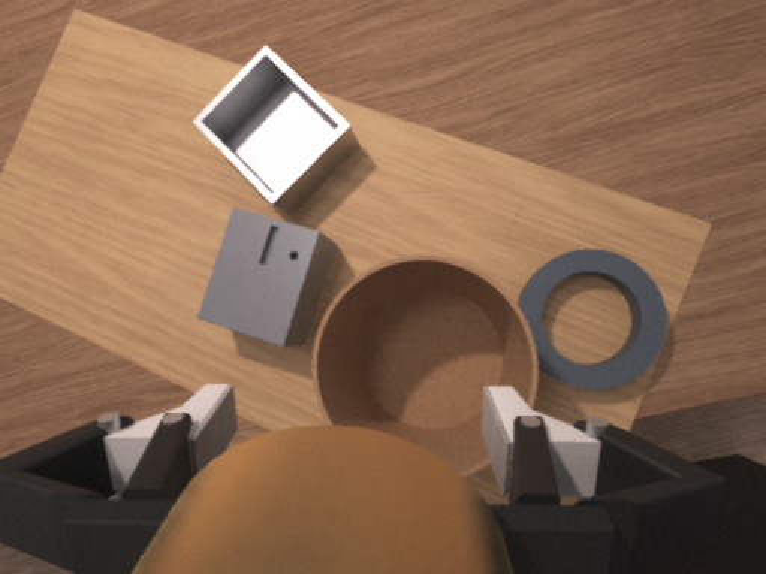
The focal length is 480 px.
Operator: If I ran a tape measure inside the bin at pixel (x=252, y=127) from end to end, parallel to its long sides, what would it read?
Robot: Around 9.9 centimeters.
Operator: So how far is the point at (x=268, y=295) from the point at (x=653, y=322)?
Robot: Around 30.8 centimeters.
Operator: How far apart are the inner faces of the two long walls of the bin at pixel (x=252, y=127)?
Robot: Around 8.3 centimeters.
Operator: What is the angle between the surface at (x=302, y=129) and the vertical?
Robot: Around 90 degrees.
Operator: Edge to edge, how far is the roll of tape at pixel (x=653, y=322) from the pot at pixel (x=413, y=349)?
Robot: Around 1.1 centimeters.
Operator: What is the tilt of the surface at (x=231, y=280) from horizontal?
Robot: Around 0 degrees.
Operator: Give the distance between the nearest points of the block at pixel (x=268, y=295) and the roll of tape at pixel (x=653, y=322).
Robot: Around 17.2 centimeters.
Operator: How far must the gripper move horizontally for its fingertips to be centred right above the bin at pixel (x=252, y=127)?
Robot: Around 24.3 centimeters.
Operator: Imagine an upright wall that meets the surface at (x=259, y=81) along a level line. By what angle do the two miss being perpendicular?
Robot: Around 90 degrees.
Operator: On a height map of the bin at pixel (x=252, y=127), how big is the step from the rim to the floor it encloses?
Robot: Around 4.2 centimeters.
